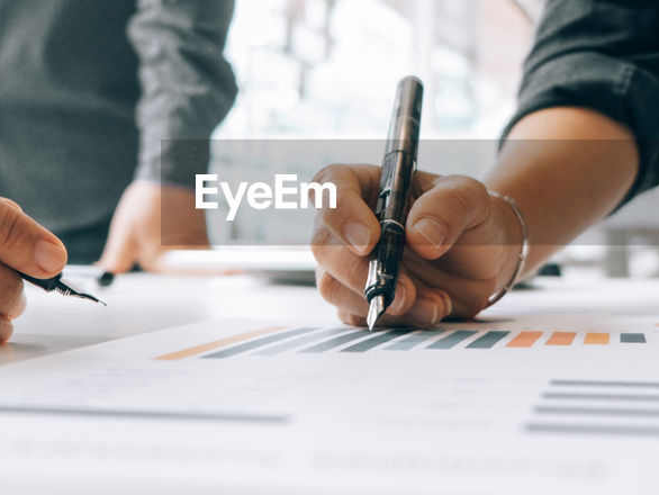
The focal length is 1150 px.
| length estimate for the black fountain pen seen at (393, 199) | 12 cm |
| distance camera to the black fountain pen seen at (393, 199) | 54 cm |
